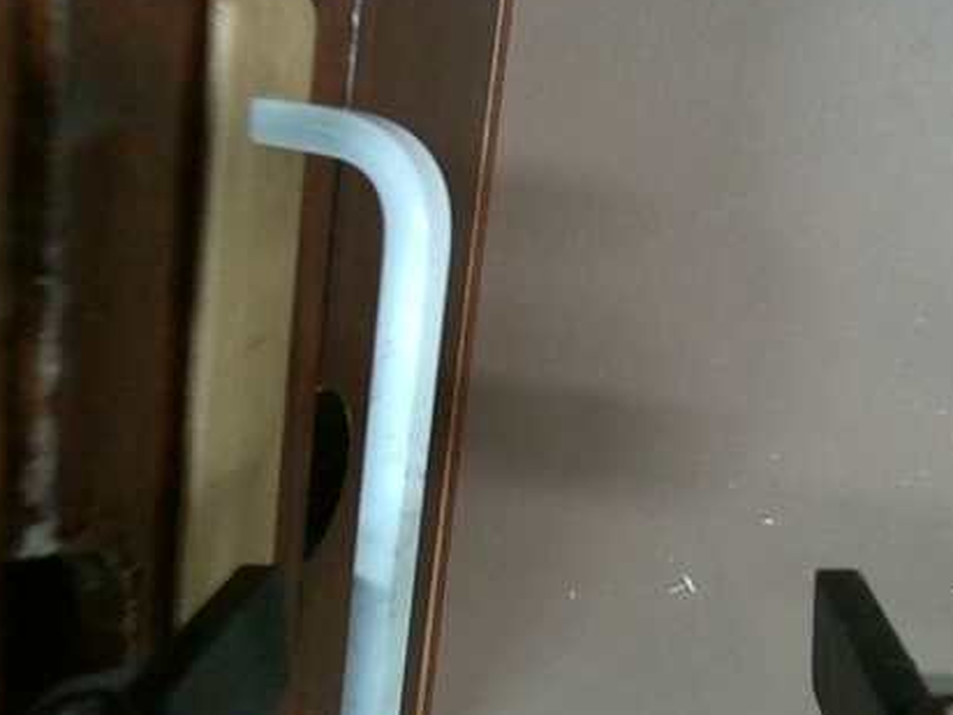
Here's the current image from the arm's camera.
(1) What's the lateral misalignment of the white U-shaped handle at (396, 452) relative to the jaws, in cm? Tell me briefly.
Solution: Approximately 2.4 cm to the left.
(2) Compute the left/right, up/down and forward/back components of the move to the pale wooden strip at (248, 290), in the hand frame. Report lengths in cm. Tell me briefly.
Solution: Head 4.7 cm to the left, 6.1 cm up and 1.5 cm back.
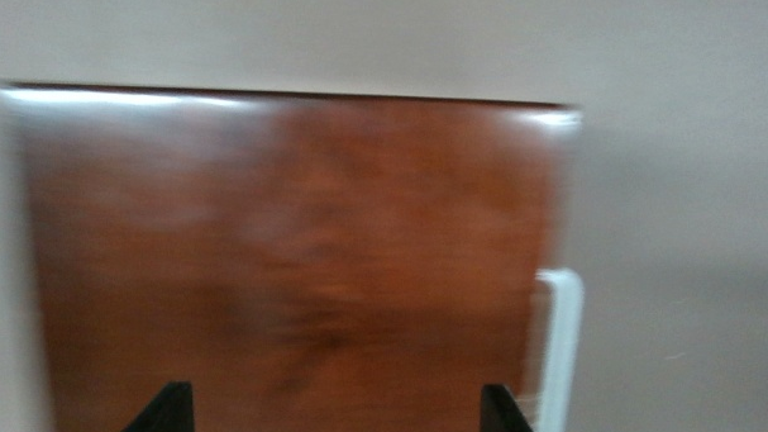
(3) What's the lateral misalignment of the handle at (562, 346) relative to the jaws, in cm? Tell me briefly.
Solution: Approximately 19.3 cm to the right.
